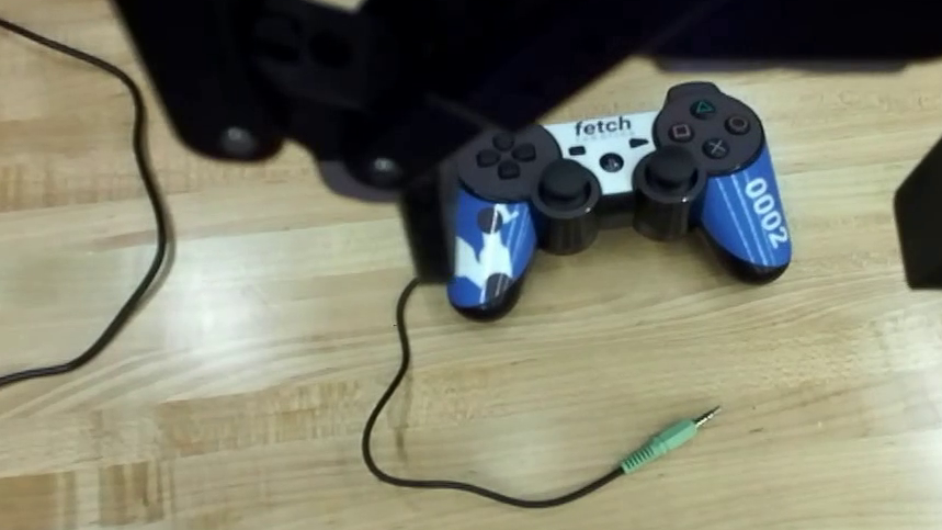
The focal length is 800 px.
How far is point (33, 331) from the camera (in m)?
0.308
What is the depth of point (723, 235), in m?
0.295
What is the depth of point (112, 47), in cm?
35.9
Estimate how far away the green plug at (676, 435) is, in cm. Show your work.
Physical span: about 4.3 cm
Endpoints: (621, 468), (720, 409)
Span in pixels = sqrt((720 - 621)^2 + (468 - 409)^2) = 115 px
Depth = focal length * physical span / span in pixels = 800 * 4.3 / 115 = 29.9 cm
